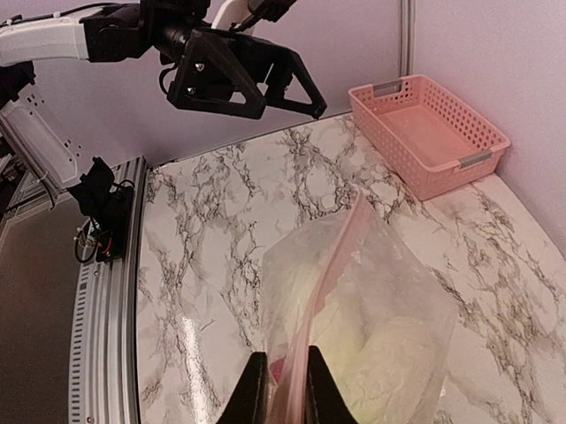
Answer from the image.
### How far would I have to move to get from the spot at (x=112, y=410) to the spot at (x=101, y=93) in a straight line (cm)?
Just about 64.9cm.

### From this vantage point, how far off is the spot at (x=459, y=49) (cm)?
49.3cm.

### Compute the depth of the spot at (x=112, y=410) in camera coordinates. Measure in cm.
That's 33.4cm.

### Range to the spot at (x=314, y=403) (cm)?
Maybe 6.4cm.

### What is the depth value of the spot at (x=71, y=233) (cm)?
60.0cm or so.

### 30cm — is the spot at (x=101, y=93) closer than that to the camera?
No.

